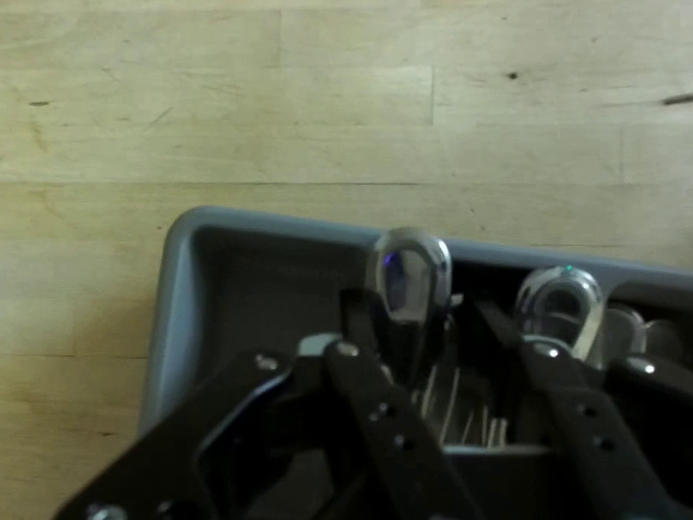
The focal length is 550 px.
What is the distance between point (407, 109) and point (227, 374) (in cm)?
14.2

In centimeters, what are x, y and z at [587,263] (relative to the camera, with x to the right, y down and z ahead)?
(7.1, 0.1, 17.0)

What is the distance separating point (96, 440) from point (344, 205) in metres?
0.13

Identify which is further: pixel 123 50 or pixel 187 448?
pixel 123 50

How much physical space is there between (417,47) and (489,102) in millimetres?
36

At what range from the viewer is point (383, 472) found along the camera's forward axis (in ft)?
0.27

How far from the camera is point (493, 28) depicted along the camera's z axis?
0.722ft

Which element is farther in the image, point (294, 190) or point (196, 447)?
point (294, 190)

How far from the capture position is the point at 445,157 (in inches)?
8.55

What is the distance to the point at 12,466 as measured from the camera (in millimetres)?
209

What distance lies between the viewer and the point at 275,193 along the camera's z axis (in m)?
0.22

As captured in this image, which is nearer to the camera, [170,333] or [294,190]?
[170,333]

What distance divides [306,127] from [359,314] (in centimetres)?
9.9

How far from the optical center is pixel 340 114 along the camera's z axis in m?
0.22

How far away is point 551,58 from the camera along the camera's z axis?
0.22m

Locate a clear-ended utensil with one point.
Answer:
(409, 275)

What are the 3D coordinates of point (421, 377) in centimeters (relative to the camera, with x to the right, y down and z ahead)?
(2.2, 3.4, 16.3)

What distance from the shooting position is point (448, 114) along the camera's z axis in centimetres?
21.8
